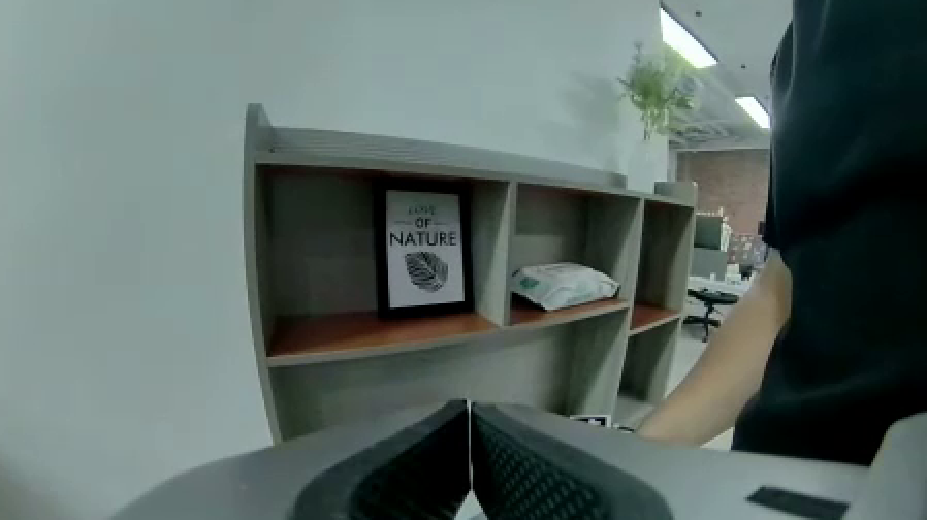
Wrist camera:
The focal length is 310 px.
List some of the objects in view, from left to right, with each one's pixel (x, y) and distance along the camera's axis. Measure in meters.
1. grey wooden shelf: [325, 360]; 0.323 m
2. black framed picture: [422, 240]; 0.470 m
3. green potted plant: [657, 83]; 0.538 m
4. black office chair: [711, 300]; 3.002 m

